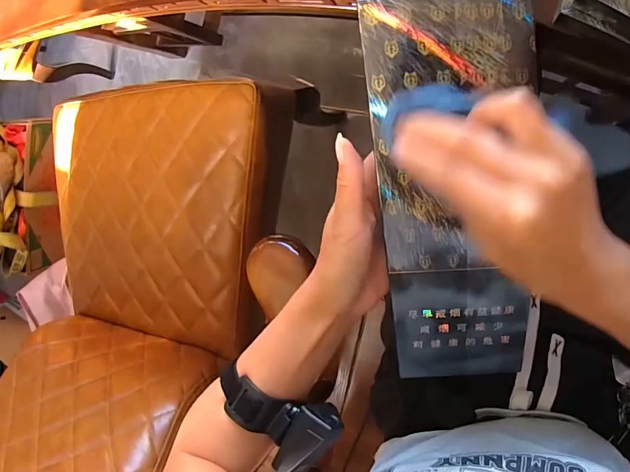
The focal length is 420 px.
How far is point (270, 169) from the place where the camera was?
607mm

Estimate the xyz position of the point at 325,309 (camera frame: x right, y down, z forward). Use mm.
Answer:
(7, 52, 289)

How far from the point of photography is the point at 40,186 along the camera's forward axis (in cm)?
118.3

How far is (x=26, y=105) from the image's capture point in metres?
1.362

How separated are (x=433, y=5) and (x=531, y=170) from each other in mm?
113

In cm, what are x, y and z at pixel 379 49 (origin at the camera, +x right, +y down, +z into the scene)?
(3.4, -11.0, 22.4)

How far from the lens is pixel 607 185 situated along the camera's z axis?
0.416 meters

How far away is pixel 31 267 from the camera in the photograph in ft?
3.743

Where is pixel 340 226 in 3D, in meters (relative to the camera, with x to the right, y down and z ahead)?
(0.016, -0.006, 0.264)

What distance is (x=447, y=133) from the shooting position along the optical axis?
19.7 cm

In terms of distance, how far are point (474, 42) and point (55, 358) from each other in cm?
74.0

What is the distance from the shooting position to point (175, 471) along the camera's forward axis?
0.863 feet

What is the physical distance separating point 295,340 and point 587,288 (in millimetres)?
200

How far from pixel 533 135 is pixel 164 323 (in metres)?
0.657

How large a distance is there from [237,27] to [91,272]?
70.9 cm

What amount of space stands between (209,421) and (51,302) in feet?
2.623

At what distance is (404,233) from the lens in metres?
0.388

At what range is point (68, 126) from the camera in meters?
0.672
